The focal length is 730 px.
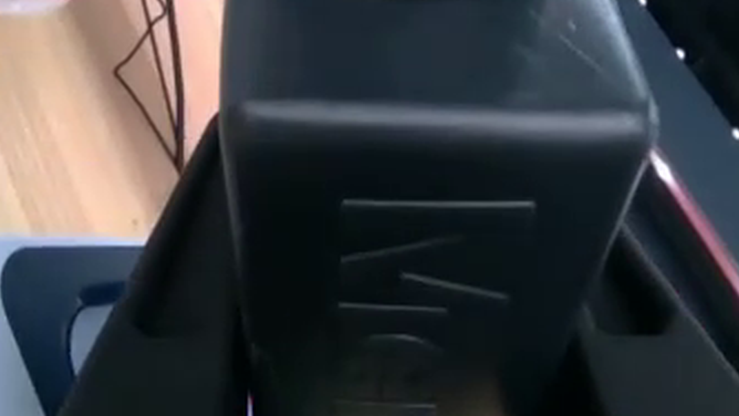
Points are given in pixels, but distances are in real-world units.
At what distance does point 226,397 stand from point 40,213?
0.713 ft

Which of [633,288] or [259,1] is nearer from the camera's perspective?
[259,1]

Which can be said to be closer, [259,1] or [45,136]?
[259,1]

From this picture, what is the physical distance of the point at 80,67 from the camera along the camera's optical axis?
1.263 feet

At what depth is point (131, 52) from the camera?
48.8cm

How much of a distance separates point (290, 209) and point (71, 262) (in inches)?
3.33

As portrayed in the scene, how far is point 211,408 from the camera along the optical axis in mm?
70

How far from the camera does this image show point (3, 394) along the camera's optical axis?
0.099 metres

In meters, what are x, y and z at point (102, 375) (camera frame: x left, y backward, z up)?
(0.027, -0.073, -0.017)

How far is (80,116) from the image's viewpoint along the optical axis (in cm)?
35.0

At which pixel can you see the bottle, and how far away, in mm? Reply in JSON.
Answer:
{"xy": [434, 171], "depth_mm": 56}

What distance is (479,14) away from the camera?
6.0cm

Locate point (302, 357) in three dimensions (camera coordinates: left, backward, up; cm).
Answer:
(0.7, -7.5, -1.5)

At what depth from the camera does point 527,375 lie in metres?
0.079

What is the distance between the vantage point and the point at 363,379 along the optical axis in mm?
79

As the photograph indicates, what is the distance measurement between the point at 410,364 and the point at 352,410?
0.038 ft

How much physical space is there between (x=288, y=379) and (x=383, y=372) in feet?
0.034
